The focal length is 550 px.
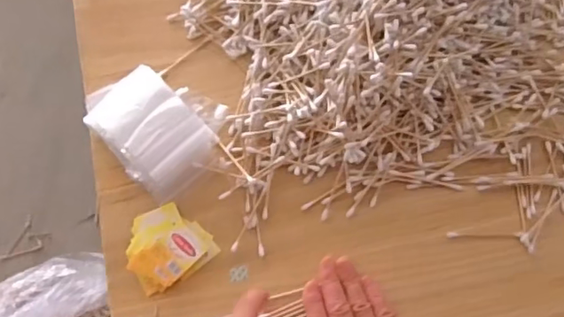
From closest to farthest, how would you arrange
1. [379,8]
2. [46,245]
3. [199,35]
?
[379,8] < [199,35] < [46,245]

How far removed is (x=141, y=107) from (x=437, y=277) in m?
0.299

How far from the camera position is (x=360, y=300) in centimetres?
44.2

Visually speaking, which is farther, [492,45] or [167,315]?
[492,45]

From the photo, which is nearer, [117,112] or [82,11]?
[117,112]

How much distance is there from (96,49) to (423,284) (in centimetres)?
38.4

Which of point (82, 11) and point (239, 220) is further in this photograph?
point (82, 11)

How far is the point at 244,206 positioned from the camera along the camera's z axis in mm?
492

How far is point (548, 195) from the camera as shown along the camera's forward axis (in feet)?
1.525

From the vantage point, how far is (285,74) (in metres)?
0.516

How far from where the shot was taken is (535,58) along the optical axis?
514mm

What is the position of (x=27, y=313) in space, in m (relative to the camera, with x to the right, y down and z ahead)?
(-0.347, 0.215, 0.784)

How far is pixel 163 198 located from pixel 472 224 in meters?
0.274

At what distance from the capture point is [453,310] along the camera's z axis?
467 millimetres

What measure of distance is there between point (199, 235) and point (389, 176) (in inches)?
6.84

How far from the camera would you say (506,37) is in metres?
0.512

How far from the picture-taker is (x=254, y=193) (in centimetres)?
49.3

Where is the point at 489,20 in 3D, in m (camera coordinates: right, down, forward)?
(0.191, -0.127, 0.509)

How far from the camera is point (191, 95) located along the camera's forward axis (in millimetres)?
543

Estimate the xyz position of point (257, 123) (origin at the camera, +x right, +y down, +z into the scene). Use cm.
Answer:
(-2.1, -3.1, 51.0)

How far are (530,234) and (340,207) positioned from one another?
165mm

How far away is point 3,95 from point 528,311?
1.010 metres

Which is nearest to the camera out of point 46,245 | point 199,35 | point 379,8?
point 379,8
